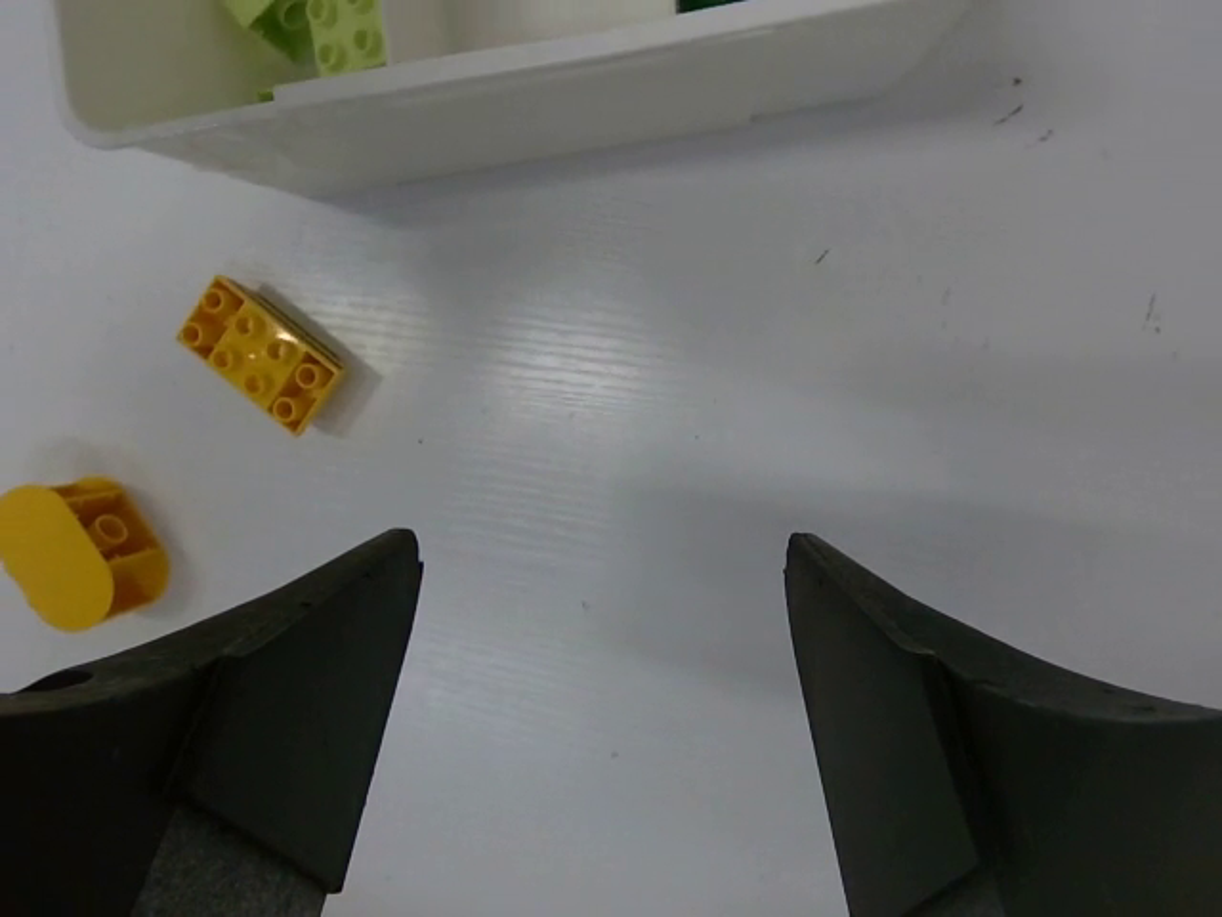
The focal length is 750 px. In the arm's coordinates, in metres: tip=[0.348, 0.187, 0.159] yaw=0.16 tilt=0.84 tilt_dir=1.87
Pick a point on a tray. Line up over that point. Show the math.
Tray: pixel (571, 86)
Going straight down, the gripper lands at: (671, 486)
Gap right in the image ~ -0.021 m
Gap up in the image ~ 0.120 m
Image right, in the arm's axes = (cos(yaw), sin(yaw)) = (cos(0.16), sin(0.16)) = (0.987, 0.159)
Image up, in the arm's axes = (-sin(yaw), cos(yaw)) = (-0.159, 0.987)
Move = gap right * image right + gap up * image up = -0.021 * (0.987, 0.159) + 0.120 * (-0.159, 0.987) = (-0.040, 0.115) m
New position = tip + move = (0.348, 0.187) + (-0.040, 0.115) = (0.308, 0.302) m
Length of the move = sqrt((-0.040)**2 + 0.115**2) = 0.122 m
Already lined up (within 0.02 m)? 0.122 >= 0.02, so no
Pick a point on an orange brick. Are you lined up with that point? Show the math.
Orange brick: pixel (262, 356)
Going straight down, the gripper lands at: (671, 486)
Gap right in the image ~ -0.156 m
Gap up in the image ~ 0.050 m
Image right, in the arm's axes = (cos(yaw), sin(yaw)) = (cos(0.16), sin(0.16)) = (0.987, 0.159)
Image up, in the arm's axes = (-sin(yaw), cos(yaw)) = (-0.159, 0.987)
Move = gap right * image right + gap up * image up = -0.156 * (0.987, 0.159) + 0.050 * (-0.159, 0.987) = (-0.162, 0.025) m
New position = tip + move = (0.348, 0.187) + (-0.162, 0.025) = (0.186, 0.212) m
Length of the move = sqrt((-0.162)**2 + 0.025**2) = 0.164 m
Lined up (within 0.02 m)? 0.164 >= 0.02, so no
